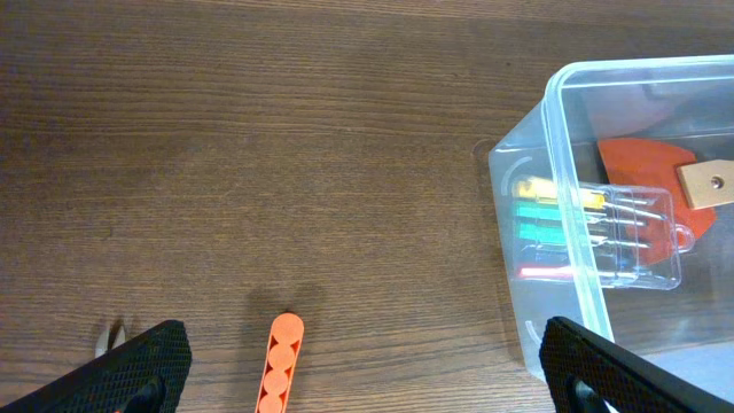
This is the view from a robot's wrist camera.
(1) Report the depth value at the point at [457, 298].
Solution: About 25.7 cm.
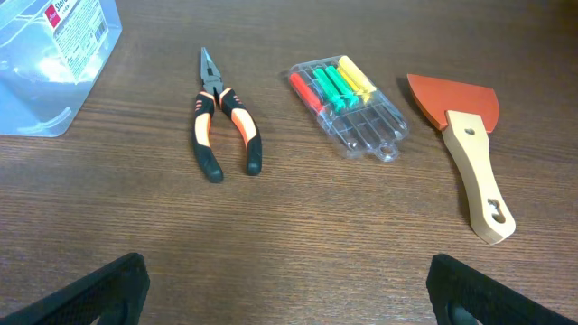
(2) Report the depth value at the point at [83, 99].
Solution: About 26.1 cm.
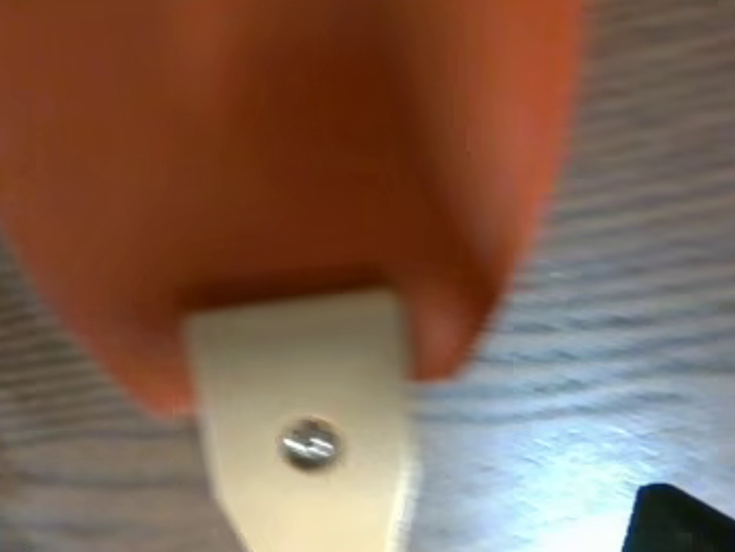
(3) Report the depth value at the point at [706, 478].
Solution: About 14.2 cm.
